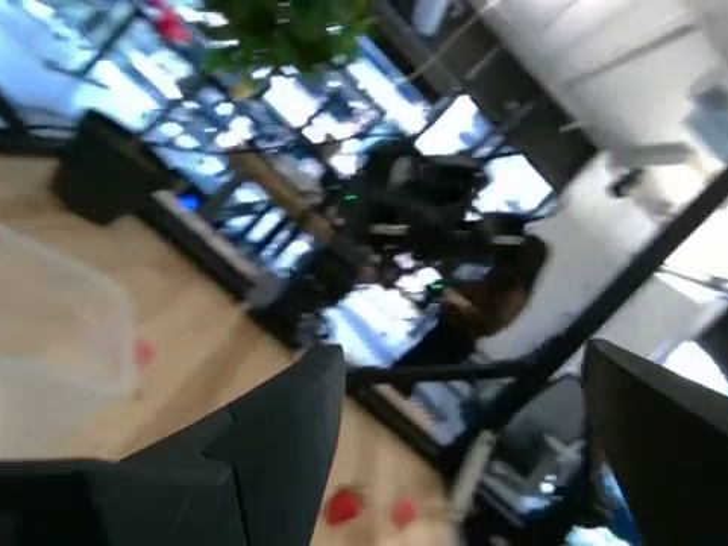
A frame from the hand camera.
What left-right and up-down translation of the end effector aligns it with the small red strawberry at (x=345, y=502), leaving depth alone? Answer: 82 millimetres left; 324 millimetres down
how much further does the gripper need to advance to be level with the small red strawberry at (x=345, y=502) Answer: Roughly 288 millimetres
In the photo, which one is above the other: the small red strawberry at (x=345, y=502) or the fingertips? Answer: The fingertips
